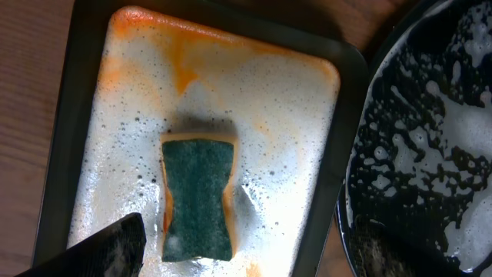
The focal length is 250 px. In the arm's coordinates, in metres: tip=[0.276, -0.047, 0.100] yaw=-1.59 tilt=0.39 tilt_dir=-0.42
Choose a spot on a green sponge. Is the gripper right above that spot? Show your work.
Green sponge: at (197, 195)
Going straight down, the gripper lands at: (228, 176)
Error right in the picture ≈ -0.021 m
Error up in the picture ≈ -0.012 m
Picture right, in the arm's axes = (cos(yaw), sin(yaw)) = (cos(-1.59), sin(-1.59)) = (-0.019, -1.000)
Picture up, in the arm's axes = (-sin(yaw), cos(yaw)) = (1.000, -0.019)
Move = error right × picture right + error up × picture up = -0.021 × (-0.019, -1.000) + (-0.012) × (1.000, -0.019) = (-0.012, 0.021) m
New position = tip + move = (0.276, -0.047) + (-0.012, 0.021) = (0.264, -0.026) m
Distance to move = √((-0.012)² + 0.021²) = 0.024 m
Lined up (within 0.02 m)? 0.024 ≥ 0.02, so no
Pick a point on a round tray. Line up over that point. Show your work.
Round tray: at (431, 138)
Going straight down, the gripper lands at: (228, 176)
Error right in the picture ≈ 0.184 m
Error up in the picture ≈ 0.024 m
Picture right, in the arm's axes = (cos(yaw), sin(yaw)) = (cos(-1.59), sin(-1.59)) = (-0.019, -1.000)
Picture up, in the arm's axes = (-sin(yaw), cos(yaw)) = (1.000, -0.019)
Move = error right × picture right + error up × picture up = 0.184 × (-0.019, -1.000) + 0.024 × (1.000, -0.019) = (0.021, -0.184) m
New position = tip + move = (0.276, -0.047) + (0.021, -0.184) = (0.297, -0.231) m
Distance to move = √(0.021² + (-0.184)²) = 0.185 m
Lined up already (within 0.02 m)? 0.185 ≥ 0.02, so no
